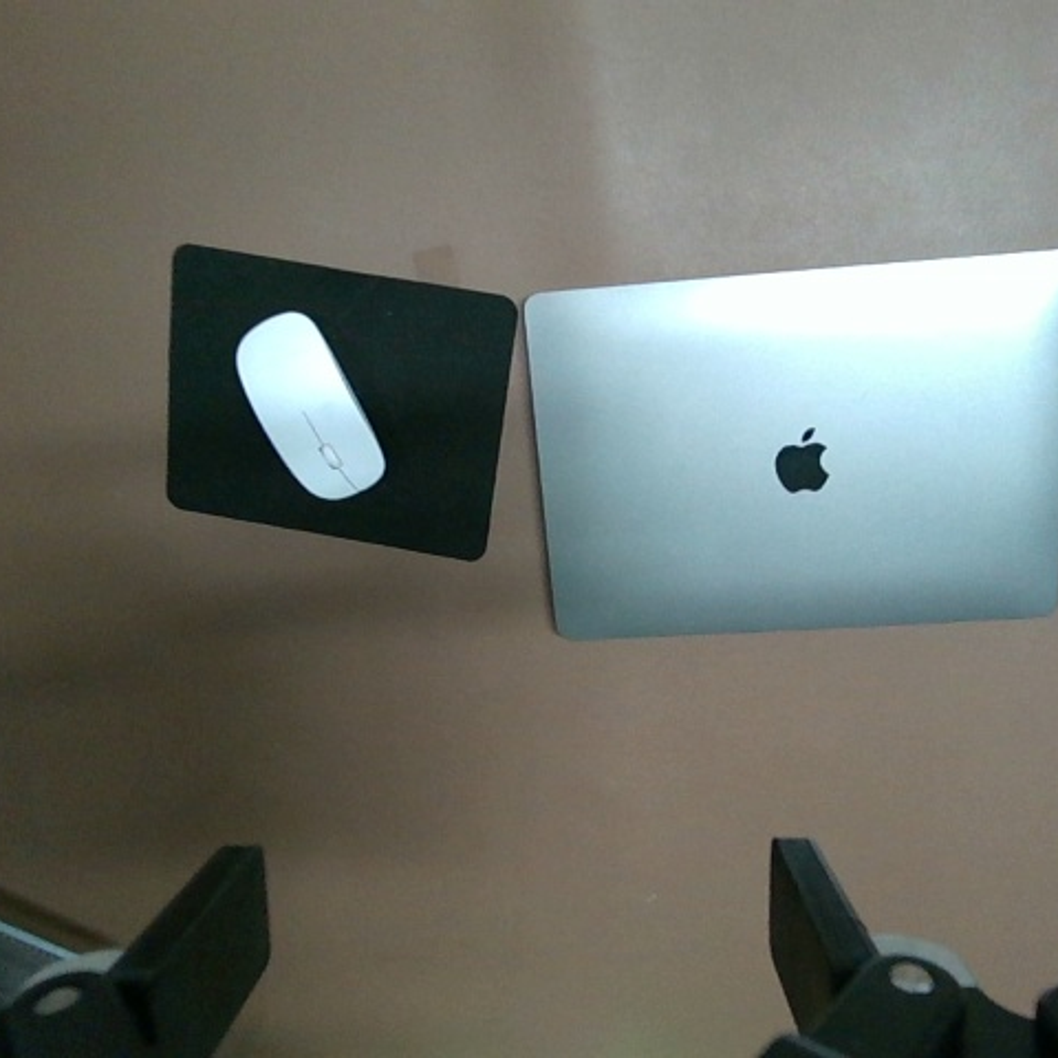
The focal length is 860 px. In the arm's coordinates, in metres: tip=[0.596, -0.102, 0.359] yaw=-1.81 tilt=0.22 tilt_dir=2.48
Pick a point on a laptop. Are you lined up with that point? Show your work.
Laptop: pixel (827, 446)
Spot straight below the gripper: (615, 468)
Offset right in the image ~ 0.124 m
Offset up in the image ~ 0.013 m
Image right, in the arm's axes = (cos(yaw), sin(yaw)) = (cos(-1.81), sin(-1.81)) = (-0.237, -0.972)
Image up, in the arm's axes = (-sin(yaw), cos(yaw)) = (0.972, -0.237)
Move = offset right * image right + offset up * image up = 0.124 * (-0.237, -0.972) + 0.013 * (0.972, -0.237) = (-0.017, -0.124) m
Goal = tip + move = (0.596, -0.102) + (-0.017, -0.124) = (0.579, -0.226) m
Length of the move = sqrt((-0.017)**2 + (-0.124)**2) = 0.125 m
Lined up (within 0.02 m)? 0.125 >= 0.02, so no
